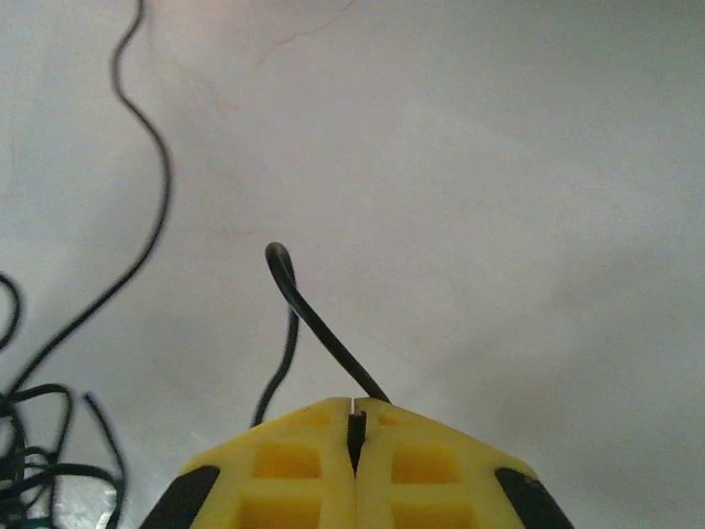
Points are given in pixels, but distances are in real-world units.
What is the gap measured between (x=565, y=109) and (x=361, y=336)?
84 millimetres

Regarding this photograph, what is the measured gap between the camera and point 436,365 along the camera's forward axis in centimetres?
12.2

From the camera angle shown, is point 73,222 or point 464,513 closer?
point 464,513

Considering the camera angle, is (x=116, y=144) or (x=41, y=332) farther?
(x=41, y=332)

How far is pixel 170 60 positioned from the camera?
188 mm

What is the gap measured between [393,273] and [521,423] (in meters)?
0.053

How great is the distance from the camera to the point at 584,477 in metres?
0.103

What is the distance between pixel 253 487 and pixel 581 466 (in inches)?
3.29

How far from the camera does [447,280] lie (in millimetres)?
122

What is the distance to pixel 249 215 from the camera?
0.160 metres

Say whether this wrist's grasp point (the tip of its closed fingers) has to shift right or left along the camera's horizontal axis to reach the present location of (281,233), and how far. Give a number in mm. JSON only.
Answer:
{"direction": "left", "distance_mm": 25}

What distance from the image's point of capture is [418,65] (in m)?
0.130

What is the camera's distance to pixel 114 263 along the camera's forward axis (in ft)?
0.655

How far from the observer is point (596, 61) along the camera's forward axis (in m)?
0.106

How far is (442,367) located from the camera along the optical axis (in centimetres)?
12.1

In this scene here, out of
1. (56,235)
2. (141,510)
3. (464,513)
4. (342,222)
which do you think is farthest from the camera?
(56,235)

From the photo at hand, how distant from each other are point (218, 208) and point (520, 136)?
0.111 metres

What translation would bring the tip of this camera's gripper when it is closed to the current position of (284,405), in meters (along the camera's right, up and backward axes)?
(-0.024, -0.014, -0.053)

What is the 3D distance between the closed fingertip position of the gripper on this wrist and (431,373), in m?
0.036

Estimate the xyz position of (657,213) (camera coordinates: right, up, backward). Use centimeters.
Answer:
(7.0, 1.2, -9.9)

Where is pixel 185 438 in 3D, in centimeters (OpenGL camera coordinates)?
(-6.5, -6.9, -17.0)

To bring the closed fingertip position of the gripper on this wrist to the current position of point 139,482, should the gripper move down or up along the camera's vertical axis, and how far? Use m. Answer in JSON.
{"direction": "down", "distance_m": 0.059}

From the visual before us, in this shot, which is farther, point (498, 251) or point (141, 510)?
point (141, 510)

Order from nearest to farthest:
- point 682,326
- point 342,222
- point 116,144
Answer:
point 682,326, point 342,222, point 116,144

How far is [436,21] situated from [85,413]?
0.223 meters

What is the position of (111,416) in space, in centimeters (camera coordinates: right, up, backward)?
(-10.8, -6.9, -19.5)

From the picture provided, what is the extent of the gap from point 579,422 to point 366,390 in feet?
0.183
